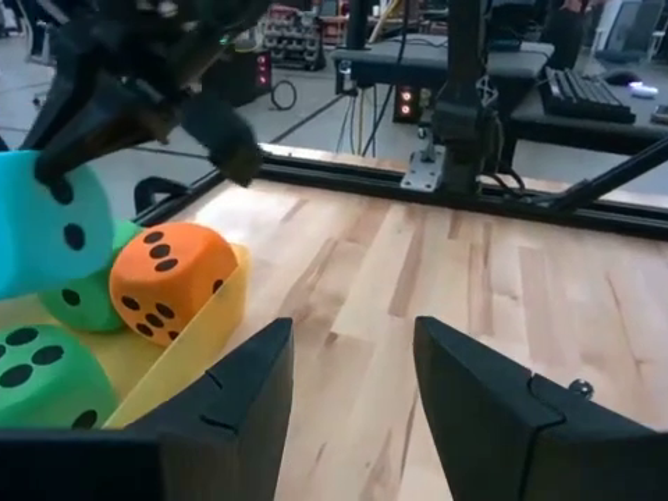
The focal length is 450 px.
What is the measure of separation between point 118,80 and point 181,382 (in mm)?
202

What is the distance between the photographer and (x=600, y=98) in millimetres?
934

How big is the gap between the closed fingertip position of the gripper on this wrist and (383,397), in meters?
0.262

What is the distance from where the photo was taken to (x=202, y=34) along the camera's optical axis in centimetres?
26.0

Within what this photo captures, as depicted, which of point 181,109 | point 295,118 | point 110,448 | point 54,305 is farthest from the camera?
point 295,118

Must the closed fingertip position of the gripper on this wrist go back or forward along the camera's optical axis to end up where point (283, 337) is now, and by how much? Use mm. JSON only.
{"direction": "back", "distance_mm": 19}

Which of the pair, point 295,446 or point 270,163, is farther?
point 270,163

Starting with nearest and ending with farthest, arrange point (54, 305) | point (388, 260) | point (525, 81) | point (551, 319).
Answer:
point (54, 305), point (551, 319), point (388, 260), point (525, 81)

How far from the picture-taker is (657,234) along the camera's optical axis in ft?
1.982

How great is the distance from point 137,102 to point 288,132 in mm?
3747

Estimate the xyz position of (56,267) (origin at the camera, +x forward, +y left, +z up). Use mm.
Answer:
(259, 165, -10)

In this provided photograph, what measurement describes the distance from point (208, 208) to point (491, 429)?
1.988 feet

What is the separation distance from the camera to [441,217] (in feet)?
2.092

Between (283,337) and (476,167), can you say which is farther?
(476,167)

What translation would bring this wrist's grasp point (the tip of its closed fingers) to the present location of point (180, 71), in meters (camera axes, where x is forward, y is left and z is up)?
(0.151, 0.096, 0.125)

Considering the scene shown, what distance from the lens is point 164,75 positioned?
0.258m

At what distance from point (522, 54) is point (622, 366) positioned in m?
0.973

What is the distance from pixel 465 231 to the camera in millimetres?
606

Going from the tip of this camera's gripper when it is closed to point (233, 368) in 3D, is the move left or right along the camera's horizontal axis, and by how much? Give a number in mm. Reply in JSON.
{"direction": "left", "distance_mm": 23}

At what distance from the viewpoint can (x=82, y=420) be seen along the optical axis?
26.3cm

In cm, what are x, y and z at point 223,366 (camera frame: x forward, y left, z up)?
(7.6, 1.9, -2.0)

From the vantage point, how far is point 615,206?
2.137ft

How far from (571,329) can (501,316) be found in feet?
0.209

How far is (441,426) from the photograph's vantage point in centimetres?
9.0

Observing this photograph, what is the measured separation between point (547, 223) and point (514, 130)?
1.326 feet

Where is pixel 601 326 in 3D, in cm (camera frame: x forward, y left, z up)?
(44.2, -25.9, -7.4)

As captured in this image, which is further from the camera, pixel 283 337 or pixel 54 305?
pixel 54 305
